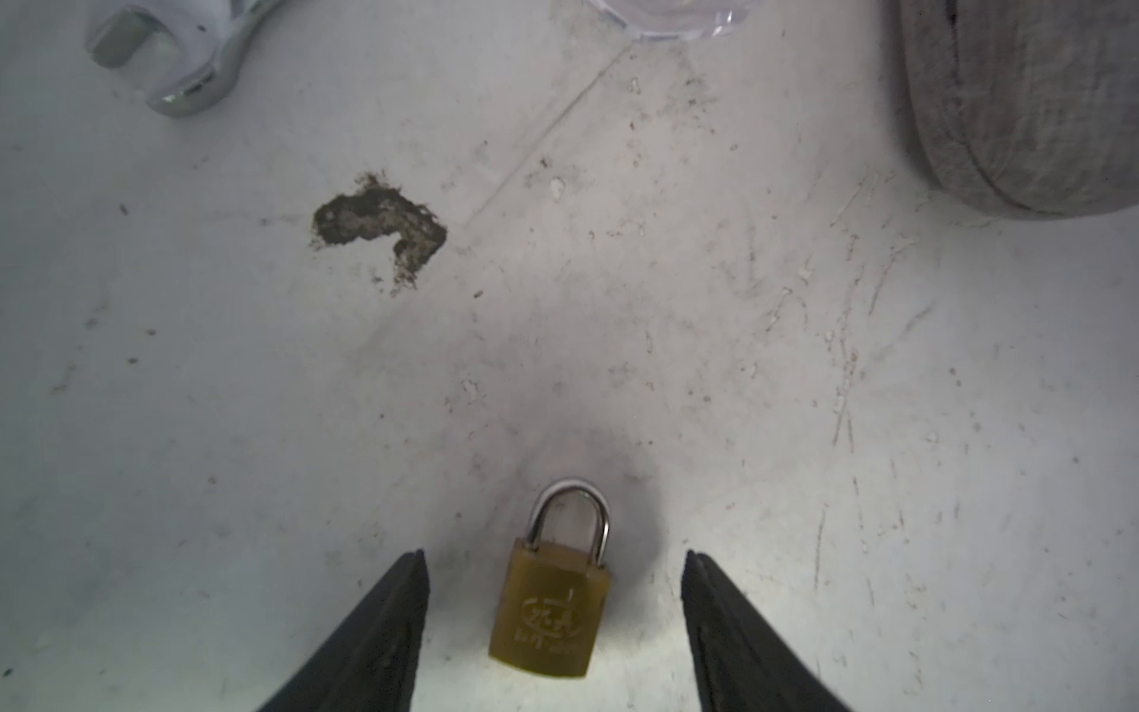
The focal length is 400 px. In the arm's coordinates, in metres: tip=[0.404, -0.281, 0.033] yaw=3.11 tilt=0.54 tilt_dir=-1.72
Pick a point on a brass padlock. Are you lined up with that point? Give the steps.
Brass padlock: at (555, 589)
Where the gripper would land: (556, 582)
Gap right in the picture ~ 0.000 m
Gap up in the picture ~ -0.001 m
Picture right, in the arm's axes = (cos(yaw), sin(yaw)) = (cos(3.11), sin(3.11)) = (-1.000, 0.032)
Picture up, in the arm's axes = (-sin(yaw), cos(yaw)) = (-0.032, -1.000)
Move = gap right * picture right + gap up * picture up = 0.000 * (-1.000, 0.032) + (-0.001) * (-0.032, -1.000) = (0.000, 0.001) m
Target = tip + move = (0.404, -0.281) + (0.000, 0.001) = (0.404, -0.280) m
Distance to move = sqrt(0.000**2 + 0.001**2) = 0.001 m
Lined up (within 0.02 m)? 0.001 < 0.02, so yes
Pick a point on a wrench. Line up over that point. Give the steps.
Wrench: at (211, 28)
Where the gripper would land: (556, 582)
Gap right in the picture ~ -0.081 m
Gap up in the picture ~ 0.122 m
Picture right, in the arm's axes = (cos(yaw), sin(yaw)) = (cos(3.11), sin(3.11)) = (-1.000, 0.032)
Picture up, in the arm's axes = (-sin(yaw), cos(yaw)) = (-0.032, -1.000)
Move = gap right * picture right + gap up * picture up = -0.081 * (-1.000, 0.032) + 0.122 * (-0.032, -1.000) = (0.077, -0.125) m
Target = tip + move = (0.404, -0.281) + (0.077, -0.125) = (0.481, -0.406) m
Distance to move = sqrt(0.077**2 + (-0.125)**2) = 0.147 m
Lined up to begin with (within 0.02 m)? 0.147 >= 0.02, so no
